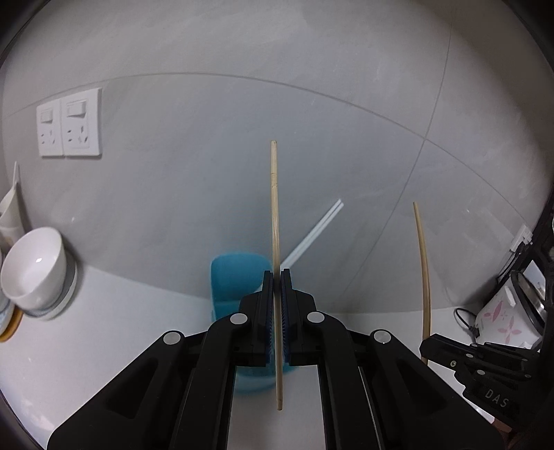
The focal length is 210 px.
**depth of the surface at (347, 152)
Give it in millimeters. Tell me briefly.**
The camera sees the surface at (347, 152) at a depth of 221 millimeters.

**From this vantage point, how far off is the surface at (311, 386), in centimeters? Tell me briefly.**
The distance between the lens and the surface at (311, 386) is 24.0 centimeters.

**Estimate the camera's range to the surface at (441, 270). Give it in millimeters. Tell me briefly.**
Measured from the camera, the surface at (441, 270) is 330 millimeters away.

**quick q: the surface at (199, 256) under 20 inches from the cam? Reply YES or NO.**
YES

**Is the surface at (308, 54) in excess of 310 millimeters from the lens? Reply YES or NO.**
NO

